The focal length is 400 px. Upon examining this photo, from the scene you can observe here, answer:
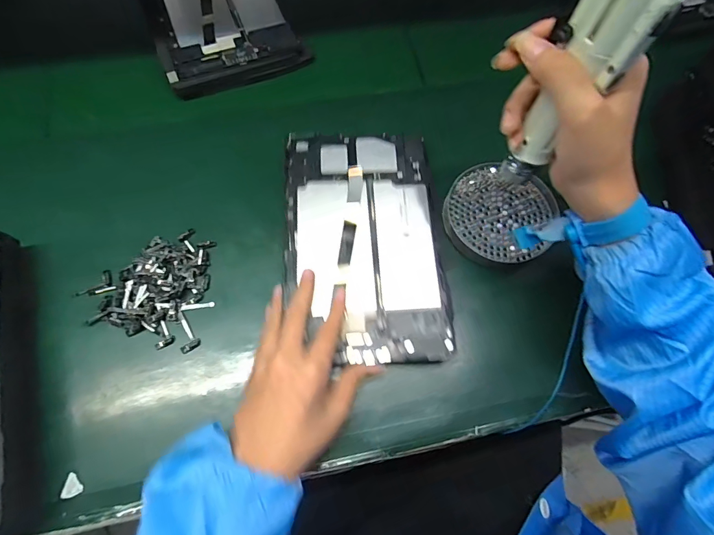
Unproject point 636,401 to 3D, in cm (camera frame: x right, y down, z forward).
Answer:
(20.3, 9.7, 29.1)

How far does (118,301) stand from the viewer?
383 millimetres

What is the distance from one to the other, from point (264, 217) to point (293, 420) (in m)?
0.218

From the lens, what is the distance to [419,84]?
51.5 centimetres

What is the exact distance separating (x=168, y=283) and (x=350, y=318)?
0.587ft

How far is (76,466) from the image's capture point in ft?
1.119

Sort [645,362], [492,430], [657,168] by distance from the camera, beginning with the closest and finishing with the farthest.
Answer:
[645,362] < [492,430] < [657,168]

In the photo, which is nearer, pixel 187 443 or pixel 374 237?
pixel 187 443

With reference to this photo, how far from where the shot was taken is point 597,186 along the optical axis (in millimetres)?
278

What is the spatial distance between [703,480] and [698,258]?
0.154 metres

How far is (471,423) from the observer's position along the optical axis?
362mm

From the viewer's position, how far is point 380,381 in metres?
0.378

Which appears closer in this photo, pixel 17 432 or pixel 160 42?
pixel 17 432

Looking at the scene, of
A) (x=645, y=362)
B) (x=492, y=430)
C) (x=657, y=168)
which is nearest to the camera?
(x=645, y=362)

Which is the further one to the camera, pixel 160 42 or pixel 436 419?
pixel 160 42

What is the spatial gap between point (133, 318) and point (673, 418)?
45.5 centimetres

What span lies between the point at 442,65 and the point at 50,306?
1.675ft

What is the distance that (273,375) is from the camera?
0.308 meters

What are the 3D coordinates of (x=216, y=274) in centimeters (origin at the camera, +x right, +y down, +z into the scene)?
(-14.0, 0.7, 39.9)

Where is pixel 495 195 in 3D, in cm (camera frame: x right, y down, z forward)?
(14.9, -7.7, 43.0)

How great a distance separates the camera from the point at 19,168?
1.377ft

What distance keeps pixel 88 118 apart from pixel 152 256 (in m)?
0.195

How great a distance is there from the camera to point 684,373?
27.2 centimetres
